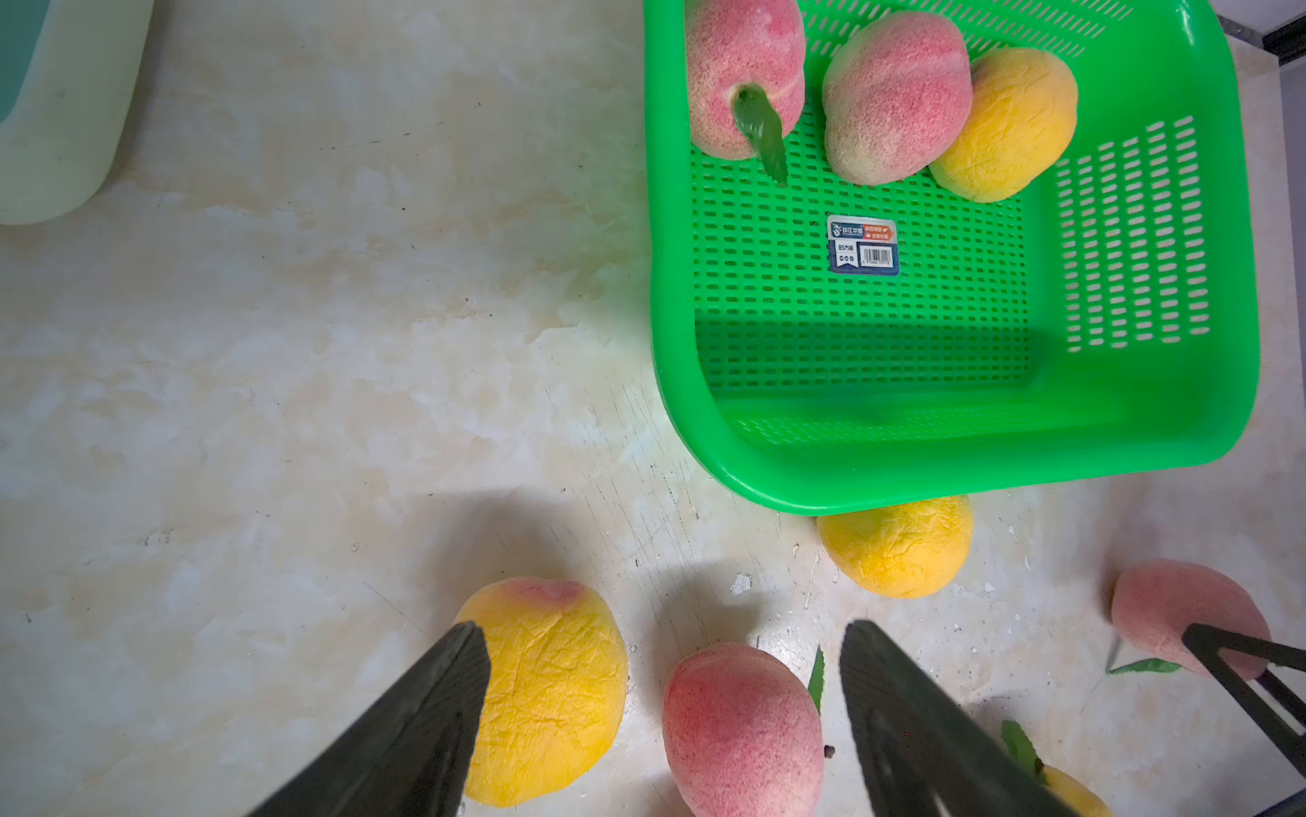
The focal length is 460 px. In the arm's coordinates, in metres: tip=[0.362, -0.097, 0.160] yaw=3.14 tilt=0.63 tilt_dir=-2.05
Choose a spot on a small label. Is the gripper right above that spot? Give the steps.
Small label: pixel (862, 245)
Going straight down, the gripper lands at: (568, 525)
Offset right in the image ≈ 0.180 m
Offset up in the image ≈ 0.152 m
Image right, in the arm's axes = (cos(yaw), sin(yaw)) = (cos(3.14), sin(3.14)) = (-1.000, 0.002)
Image up, in the arm's axes = (-sin(yaw), cos(yaw)) = (-0.002, -1.000)
Move = offset right × image right + offset up × image up = 0.180 × (-1.000, 0.002) + 0.152 × (-0.002, -1.000) = (-0.180, -0.152) m
Goal = tip + move = (0.362, -0.097) + (-0.180, -0.152) = (0.182, -0.249) m
Distance to move = √((-0.180)² + (-0.152)²) = 0.236 m
Lined up (within 0.02 m)? 0.236 ≥ 0.02, so no
